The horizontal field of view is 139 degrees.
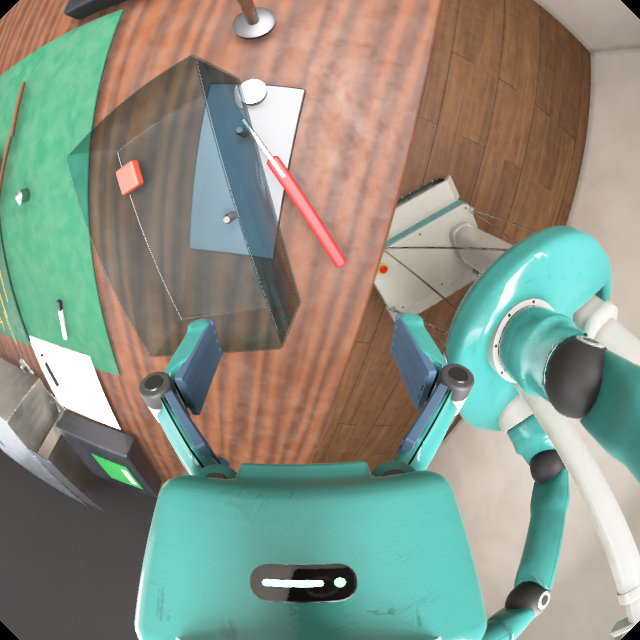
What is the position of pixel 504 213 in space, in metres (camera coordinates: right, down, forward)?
(0.983, -0.567, 1.091)

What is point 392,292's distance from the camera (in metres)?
1.077

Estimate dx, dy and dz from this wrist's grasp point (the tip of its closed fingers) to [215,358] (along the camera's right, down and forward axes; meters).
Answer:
(-0.047, 0.012, -0.006)

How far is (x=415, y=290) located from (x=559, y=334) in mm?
838

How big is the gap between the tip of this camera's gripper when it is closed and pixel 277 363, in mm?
455

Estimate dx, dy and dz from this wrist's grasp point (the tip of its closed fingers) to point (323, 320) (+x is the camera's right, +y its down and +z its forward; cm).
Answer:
(1.5, -0.7, 38.5)

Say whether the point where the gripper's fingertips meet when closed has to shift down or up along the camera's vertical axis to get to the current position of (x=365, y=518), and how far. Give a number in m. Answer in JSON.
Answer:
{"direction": "down", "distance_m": 0.031}

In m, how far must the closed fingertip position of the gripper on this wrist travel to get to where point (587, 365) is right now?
0.321

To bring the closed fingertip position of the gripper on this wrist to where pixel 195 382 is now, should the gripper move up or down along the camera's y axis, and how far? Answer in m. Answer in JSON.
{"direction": "down", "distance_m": 0.018}

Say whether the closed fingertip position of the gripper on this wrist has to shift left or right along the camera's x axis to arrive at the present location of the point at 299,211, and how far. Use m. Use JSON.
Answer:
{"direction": "left", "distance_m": 0.025}

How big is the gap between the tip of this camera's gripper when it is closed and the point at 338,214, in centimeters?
33.6

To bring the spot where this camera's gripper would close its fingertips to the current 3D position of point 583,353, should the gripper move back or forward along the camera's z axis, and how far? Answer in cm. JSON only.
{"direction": "forward", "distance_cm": 6.2}

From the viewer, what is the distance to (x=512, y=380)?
1.243ft

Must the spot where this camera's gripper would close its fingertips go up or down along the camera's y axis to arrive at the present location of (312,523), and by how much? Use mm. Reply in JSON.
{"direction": "down", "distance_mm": 31}

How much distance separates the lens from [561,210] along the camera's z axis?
105.0 centimetres

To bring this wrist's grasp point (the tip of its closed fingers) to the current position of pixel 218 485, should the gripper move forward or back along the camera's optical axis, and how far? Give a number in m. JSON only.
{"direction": "back", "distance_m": 0.088}

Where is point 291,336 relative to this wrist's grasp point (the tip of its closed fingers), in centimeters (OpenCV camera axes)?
(-5.1, 2.5, 40.2)

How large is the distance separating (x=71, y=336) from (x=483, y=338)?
0.971 meters

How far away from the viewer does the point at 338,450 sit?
6.809 feet

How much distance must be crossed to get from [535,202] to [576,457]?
1435 mm
